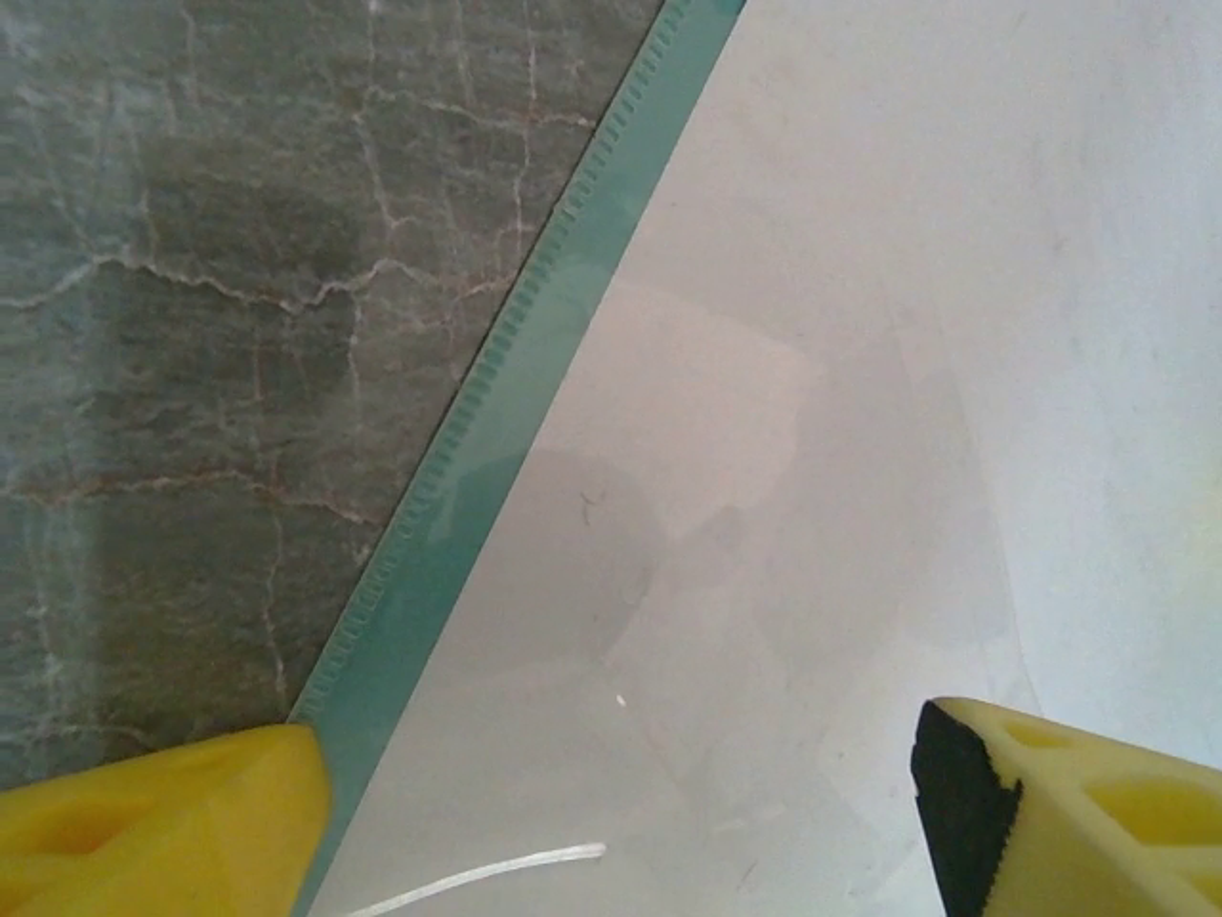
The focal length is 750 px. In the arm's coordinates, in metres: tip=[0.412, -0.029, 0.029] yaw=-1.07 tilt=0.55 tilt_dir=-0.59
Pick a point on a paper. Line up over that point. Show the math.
Paper: at (860, 344)
Spot straight below the gripper: (557, 682)
Offset right in the image ≈ 0.054 m
Offset up in the image ≈ 0.046 m
Image right, in the arm's axes = (cos(yaw), sin(yaw)) = (cos(-1.07), sin(-1.07)) = (0.480, -0.877)
Image up, in the arm's axes = (-sin(yaw), cos(yaw)) = (0.877, 0.480)
Move = offset right · image right + offset up · image up = 0.054 · (0.480, -0.877) + 0.046 · (0.877, 0.480) = (0.066, -0.025) m
Target = tip + move = (0.412, -0.029) + (0.066, -0.025) = (0.478, -0.054) m
Distance to move = √(0.066² + (-0.025)²) = 0.071 m
Already lined up (within 0.02 m)? 0.071 ≥ 0.02, so no
